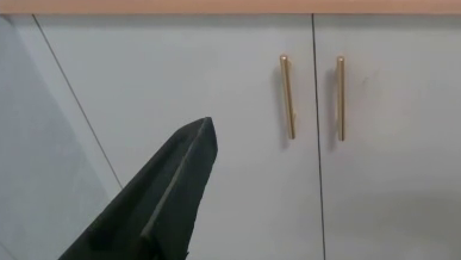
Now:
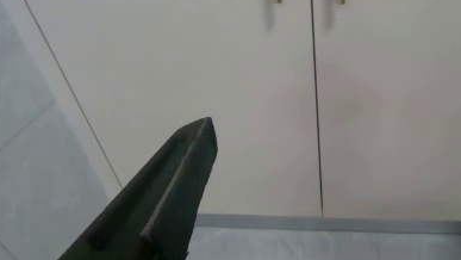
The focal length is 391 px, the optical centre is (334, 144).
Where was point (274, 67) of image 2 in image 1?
[287, 173]
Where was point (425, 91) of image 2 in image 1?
[410, 190]
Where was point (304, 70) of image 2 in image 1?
[311, 176]
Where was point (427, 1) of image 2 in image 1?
[410, 133]
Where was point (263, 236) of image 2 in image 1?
out of view
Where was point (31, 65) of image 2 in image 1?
[89, 170]
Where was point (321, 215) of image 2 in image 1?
out of view
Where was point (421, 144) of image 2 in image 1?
[407, 226]
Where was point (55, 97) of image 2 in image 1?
[105, 190]
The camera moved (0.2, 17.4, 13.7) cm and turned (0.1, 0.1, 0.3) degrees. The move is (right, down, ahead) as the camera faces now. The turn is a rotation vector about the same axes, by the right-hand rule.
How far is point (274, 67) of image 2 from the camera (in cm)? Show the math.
In image 1: (287, 173)
Lens distortion: small
Without the rotation = (287, 173) rotated by (-0.1, -0.1, -0.3) degrees = (286, 174)
Disparity in y = 174 - 67 = 107 px
Pixels from centre = 174 - 144 = 30 px
Depth = (focal length * move down - pixels from centre * move ahead) / disparity = (391 * 17.4 - 30 * 13.7) / 107 = (6803.4 - 411) / 107 = 6392.4 / 107 = 59.7 cm
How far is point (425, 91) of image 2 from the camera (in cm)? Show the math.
In image 1: (410, 190)
Lens distortion: small
Without the rotation = (410, 190) rotated by (-0.1, -0.1, -0.3) degrees = (410, 190)
Disparity in y = 190 - 91 = 99 px
Pixels from centre = 190 - 144 = 46 px
Depth = (focal length * move down - pixels from centre * move ahead) / disparity = (391 * 17.4 - 46 * 13.7) / 99 = (6803.4 - 630.2) / 99 = 6173.2 / 99 = 62.4 cm
